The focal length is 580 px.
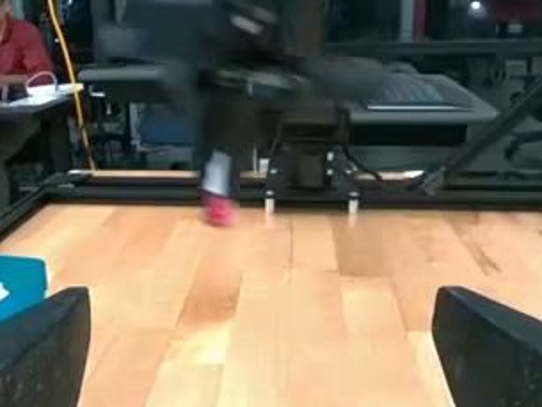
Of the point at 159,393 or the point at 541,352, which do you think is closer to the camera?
the point at 541,352

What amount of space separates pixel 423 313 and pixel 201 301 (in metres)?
0.192

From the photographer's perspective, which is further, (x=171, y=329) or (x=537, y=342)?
(x=171, y=329)

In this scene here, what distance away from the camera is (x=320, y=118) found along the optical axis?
2.385 ft

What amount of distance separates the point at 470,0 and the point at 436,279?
8.401 ft

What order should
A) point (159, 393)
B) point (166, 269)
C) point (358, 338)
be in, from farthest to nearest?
1. point (166, 269)
2. point (358, 338)
3. point (159, 393)

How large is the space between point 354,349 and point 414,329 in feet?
0.204

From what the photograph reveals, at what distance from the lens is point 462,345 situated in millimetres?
99

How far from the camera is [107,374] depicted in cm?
40.3

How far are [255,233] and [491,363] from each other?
584mm

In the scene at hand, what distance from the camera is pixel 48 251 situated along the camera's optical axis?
2.032 feet

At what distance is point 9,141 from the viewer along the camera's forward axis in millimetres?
2218

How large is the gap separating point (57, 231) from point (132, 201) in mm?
130

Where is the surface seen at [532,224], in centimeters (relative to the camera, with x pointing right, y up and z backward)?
(30.6, -2.6, -70.9)

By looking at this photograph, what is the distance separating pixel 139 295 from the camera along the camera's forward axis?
520 millimetres

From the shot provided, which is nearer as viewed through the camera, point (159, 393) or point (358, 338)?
point (159, 393)

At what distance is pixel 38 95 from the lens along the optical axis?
2175 millimetres

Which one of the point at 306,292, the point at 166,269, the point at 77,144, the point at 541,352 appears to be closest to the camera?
the point at 541,352

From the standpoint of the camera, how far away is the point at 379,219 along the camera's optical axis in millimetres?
725

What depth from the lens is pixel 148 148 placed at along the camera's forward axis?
2.555 m

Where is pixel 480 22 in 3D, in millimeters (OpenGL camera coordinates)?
(975, 850, -2808)

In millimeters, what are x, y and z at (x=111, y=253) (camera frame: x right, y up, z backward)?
(-176, -55, -616)

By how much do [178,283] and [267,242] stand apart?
13.7 centimetres
